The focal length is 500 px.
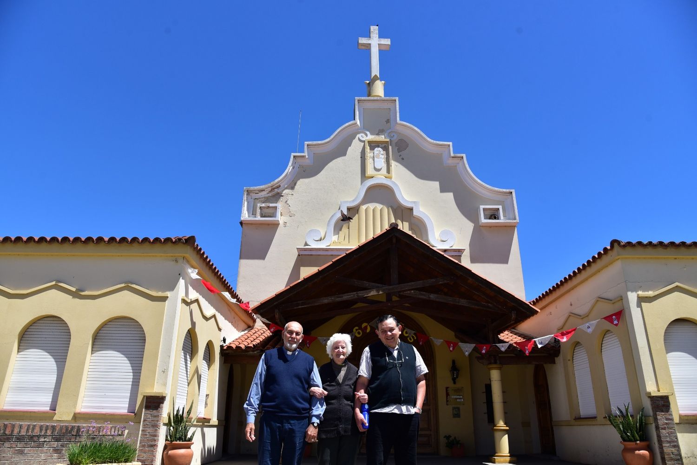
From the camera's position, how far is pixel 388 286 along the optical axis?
9547 millimetres

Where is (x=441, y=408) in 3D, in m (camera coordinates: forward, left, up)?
(11.99, -2.24, -4.22)

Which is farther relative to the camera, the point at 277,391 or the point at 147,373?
the point at 147,373

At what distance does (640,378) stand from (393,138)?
30.5ft

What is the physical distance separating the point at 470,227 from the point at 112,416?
9.97 m

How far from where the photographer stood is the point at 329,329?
12.5 meters

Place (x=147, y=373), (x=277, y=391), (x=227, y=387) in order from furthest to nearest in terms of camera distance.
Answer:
(x=227, y=387) → (x=147, y=373) → (x=277, y=391)

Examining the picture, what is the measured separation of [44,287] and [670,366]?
10.8 meters

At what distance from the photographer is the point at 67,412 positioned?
26.1ft

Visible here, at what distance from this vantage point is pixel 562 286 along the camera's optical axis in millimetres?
11062

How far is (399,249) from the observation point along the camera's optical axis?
388 inches

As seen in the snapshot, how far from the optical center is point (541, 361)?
11242 millimetres

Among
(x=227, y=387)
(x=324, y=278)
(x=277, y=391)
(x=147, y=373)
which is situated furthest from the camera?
(x=227, y=387)

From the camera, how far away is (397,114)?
15258mm

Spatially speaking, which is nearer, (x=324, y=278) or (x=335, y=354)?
(x=335, y=354)

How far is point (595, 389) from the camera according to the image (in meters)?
9.62

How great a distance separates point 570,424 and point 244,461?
22.5 feet

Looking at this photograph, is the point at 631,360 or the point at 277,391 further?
the point at 631,360

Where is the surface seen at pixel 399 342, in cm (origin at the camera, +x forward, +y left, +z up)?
(479, -49, -105)

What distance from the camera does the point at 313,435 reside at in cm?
445

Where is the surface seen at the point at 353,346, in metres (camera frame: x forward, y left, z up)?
(12.42, -0.13, -2.85)

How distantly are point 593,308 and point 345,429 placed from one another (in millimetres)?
7063

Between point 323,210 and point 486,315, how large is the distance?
5626mm
